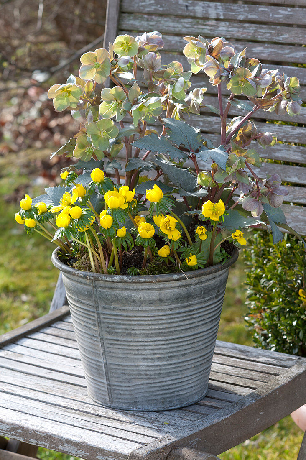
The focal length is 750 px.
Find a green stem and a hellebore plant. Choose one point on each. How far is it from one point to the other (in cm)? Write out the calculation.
Green stem: pixel (100, 251), depth ~ 115.5 cm
Hellebore plant: pixel (162, 158), depth ~ 124.4 cm
Difference across the image ~ 18.0 cm
Depth difference = 124.4 - 115.5 = 8.9 cm
Straight-line distance = sqrt(difference across the image**2 + depth difference**2) = sqrt(18.0**2 + 8.9**2) = 20.1 cm
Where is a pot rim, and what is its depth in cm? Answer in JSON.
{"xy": [142, 277], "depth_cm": 111.5}
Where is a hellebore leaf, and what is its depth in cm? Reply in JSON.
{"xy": [159, 146], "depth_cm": 114.1}
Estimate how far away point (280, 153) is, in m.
1.524
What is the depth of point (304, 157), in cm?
150.7
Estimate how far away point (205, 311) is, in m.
1.172
